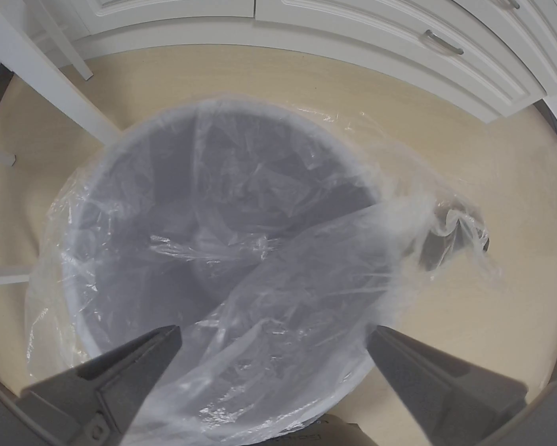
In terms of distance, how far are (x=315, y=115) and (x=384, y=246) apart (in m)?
0.363

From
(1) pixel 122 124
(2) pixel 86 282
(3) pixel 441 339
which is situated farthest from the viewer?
(3) pixel 441 339

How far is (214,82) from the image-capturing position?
37.9 centimetres

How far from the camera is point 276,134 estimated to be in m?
0.137

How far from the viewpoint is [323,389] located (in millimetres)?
109

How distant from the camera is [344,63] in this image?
1.396 feet

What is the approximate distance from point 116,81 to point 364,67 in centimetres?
61.9

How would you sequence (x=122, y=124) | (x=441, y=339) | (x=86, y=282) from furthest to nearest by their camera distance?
(x=441, y=339)
(x=122, y=124)
(x=86, y=282)

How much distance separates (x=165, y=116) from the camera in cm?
11.6

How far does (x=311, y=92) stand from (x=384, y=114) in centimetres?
18.3

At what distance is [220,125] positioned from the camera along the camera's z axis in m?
0.129

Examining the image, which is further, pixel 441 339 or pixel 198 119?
pixel 441 339

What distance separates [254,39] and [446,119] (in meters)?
0.554

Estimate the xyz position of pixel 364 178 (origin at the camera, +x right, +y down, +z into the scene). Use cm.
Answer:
(5.8, -3.0, 13.1)

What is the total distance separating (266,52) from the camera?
1.320ft

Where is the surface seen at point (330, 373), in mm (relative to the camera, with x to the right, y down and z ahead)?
(35, 97, 113)

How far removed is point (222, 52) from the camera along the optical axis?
389 millimetres

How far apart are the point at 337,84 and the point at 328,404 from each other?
547mm

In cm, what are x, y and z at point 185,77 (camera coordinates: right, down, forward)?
(-20.1, -32.4, 37.2)

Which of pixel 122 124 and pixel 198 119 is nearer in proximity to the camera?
pixel 198 119

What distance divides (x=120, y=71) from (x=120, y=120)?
163 millimetres

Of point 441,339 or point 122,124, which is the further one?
point 441,339

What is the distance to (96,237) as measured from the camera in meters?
0.116
